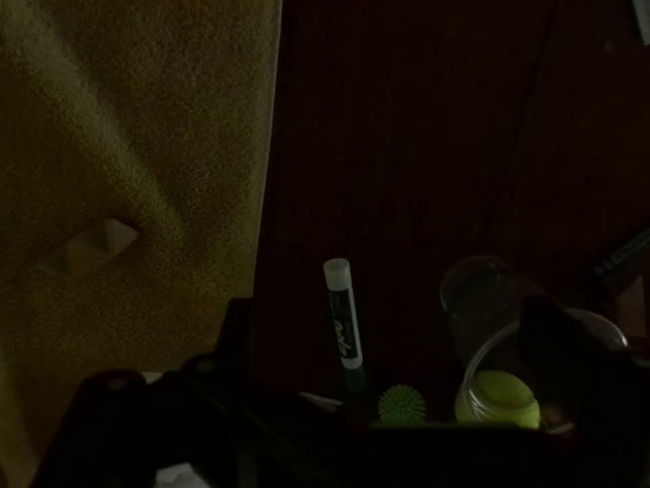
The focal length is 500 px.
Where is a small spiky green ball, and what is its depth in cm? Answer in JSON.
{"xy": [403, 405], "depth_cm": 41.1}
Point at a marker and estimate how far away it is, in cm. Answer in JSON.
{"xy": [342, 319], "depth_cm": 36.3}
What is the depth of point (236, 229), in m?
0.334
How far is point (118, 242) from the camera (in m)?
0.312
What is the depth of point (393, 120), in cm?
31.6
